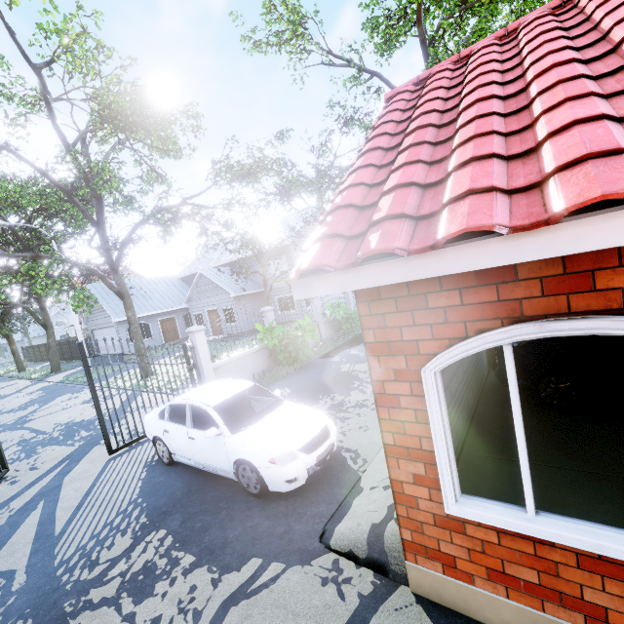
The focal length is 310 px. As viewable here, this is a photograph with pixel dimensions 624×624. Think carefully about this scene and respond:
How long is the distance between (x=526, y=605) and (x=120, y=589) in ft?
14.6

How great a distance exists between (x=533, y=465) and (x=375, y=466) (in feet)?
7.24

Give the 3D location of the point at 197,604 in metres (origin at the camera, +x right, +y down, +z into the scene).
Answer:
(-1.28, 3.25, 3.48)

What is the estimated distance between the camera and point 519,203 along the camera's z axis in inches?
69.2

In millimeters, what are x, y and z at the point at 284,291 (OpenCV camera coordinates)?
(-2172, -1639, 24391)

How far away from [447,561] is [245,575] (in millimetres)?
2362

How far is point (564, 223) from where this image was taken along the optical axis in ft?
5.07

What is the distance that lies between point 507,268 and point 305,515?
422 cm

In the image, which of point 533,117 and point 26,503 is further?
point 26,503

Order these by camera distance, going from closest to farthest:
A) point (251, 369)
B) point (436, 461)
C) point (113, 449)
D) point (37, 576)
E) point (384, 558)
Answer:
point (436, 461) < point (384, 558) < point (37, 576) < point (113, 449) < point (251, 369)

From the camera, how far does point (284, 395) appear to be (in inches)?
377

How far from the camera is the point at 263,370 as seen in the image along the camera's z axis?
12.0m

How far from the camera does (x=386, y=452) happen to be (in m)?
2.99

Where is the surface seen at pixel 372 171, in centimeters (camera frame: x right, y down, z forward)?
(62, -142, 315)

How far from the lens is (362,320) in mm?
2863

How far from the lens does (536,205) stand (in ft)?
5.48

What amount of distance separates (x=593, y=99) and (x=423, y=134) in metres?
1.32

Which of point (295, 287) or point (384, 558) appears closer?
point (295, 287)

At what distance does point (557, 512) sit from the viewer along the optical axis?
3.30 metres

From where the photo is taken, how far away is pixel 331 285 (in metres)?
2.39

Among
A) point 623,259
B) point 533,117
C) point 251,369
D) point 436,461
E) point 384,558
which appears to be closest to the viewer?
point 623,259

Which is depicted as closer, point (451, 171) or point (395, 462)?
point (451, 171)

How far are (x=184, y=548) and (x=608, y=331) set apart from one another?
5.34 meters
